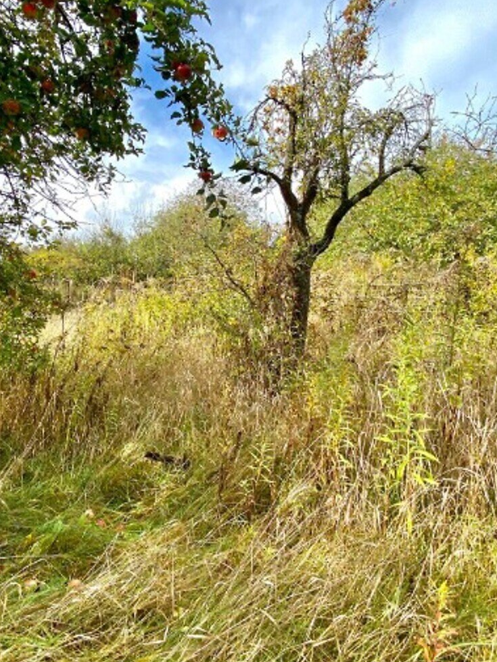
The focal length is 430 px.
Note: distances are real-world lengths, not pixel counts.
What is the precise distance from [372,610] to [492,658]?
13.3 inches

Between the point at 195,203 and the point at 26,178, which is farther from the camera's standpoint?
the point at 195,203

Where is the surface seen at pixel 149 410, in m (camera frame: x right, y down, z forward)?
(-0.69, 0.53, 2.93)

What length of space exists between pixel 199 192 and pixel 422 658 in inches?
69.4

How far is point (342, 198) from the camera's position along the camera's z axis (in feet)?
11.8

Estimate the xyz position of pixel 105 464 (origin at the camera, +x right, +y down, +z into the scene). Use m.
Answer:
(-0.83, 0.75, 2.46)

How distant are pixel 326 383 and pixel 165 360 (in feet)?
6.31

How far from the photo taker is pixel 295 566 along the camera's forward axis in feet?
5.65

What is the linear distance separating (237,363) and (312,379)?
35.6 inches

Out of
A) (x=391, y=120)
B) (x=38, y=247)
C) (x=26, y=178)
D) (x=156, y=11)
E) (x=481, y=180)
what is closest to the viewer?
(x=156, y=11)

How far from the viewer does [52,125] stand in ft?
5.47

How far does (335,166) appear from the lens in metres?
3.38

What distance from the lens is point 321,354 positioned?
3.39m

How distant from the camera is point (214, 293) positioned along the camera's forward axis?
434 centimetres

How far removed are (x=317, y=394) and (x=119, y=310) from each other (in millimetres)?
4218

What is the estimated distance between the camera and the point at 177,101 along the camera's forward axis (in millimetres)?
1649

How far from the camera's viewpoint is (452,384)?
2.54 m

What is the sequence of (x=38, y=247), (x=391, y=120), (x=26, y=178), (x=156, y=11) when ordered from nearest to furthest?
1. (x=156, y=11)
2. (x=26, y=178)
3. (x=38, y=247)
4. (x=391, y=120)

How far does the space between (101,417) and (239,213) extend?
2.29 meters

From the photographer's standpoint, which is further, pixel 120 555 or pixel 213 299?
pixel 213 299

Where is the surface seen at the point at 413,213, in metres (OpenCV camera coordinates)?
(2.98, -2.24, 8.10)

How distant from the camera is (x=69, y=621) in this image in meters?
1.50
